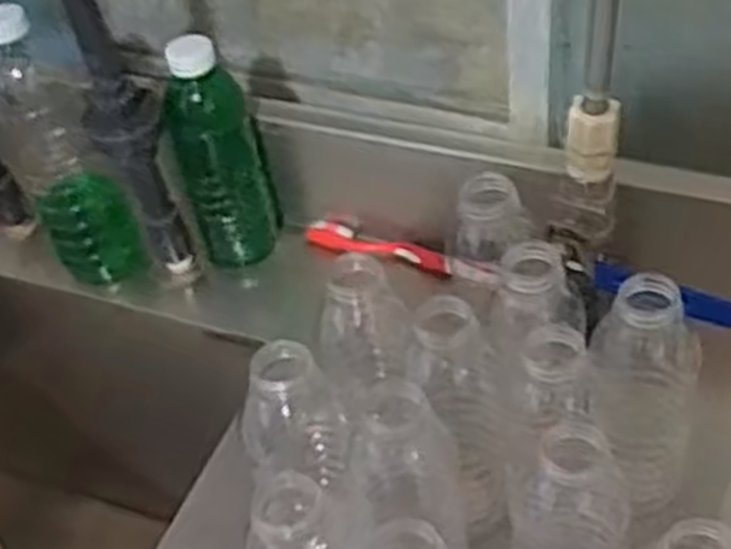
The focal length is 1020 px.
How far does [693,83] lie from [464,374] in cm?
29.7

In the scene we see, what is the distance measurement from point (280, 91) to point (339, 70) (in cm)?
9.2

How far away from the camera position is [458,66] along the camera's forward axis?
0.811 m

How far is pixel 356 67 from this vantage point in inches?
33.35

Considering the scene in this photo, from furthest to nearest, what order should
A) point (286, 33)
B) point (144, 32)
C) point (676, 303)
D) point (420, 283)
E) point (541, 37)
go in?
point (144, 32)
point (286, 33)
point (420, 283)
point (541, 37)
point (676, 303)

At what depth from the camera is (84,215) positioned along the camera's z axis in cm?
77.3

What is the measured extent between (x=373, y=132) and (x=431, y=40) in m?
0.121

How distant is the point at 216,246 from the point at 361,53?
0.651ft

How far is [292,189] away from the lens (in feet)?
2.681

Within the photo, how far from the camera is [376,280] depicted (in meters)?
0.529

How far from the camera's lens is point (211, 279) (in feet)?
2.633

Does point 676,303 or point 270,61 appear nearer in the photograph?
point 676,303

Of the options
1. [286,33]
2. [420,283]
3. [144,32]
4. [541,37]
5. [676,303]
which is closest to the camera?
[676,303]

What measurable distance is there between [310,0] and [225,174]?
0.171 m

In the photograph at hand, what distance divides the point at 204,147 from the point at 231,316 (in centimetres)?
15.7

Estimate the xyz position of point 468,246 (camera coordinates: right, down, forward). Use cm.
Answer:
(5.9, -1.5, 57.6)

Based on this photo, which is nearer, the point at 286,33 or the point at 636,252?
the point at 636,252

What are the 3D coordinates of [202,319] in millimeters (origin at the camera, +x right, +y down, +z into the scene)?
(-130, 37, 824)

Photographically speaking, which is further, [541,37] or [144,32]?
[144,32]

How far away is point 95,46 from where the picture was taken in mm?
636

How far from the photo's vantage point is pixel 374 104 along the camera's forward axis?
87.4 cm

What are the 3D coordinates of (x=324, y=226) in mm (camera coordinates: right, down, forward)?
(-31, -37, 800)

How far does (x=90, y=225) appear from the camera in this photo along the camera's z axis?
2.559 feet
